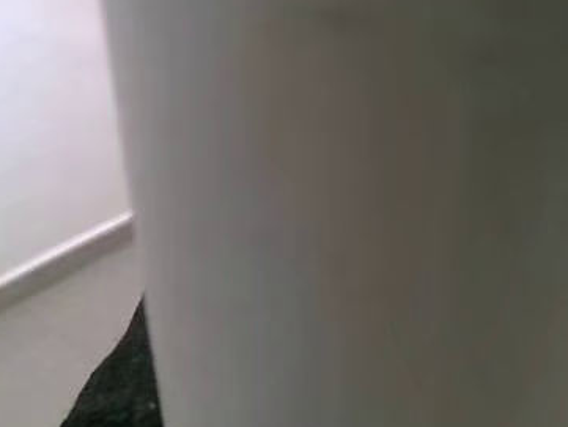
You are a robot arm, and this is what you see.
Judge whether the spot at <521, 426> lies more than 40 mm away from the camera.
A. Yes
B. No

A

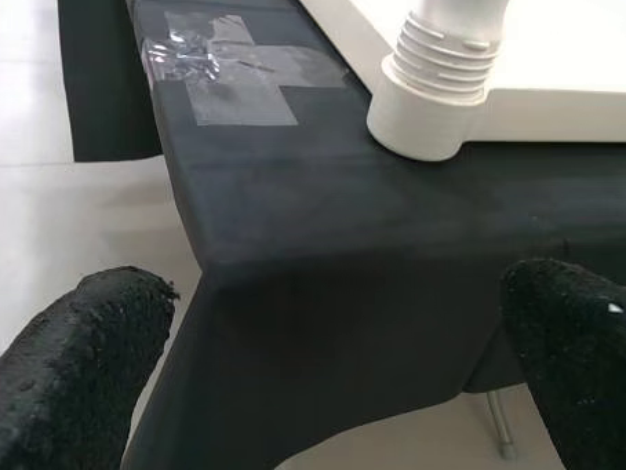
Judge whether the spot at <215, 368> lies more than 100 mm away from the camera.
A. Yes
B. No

A

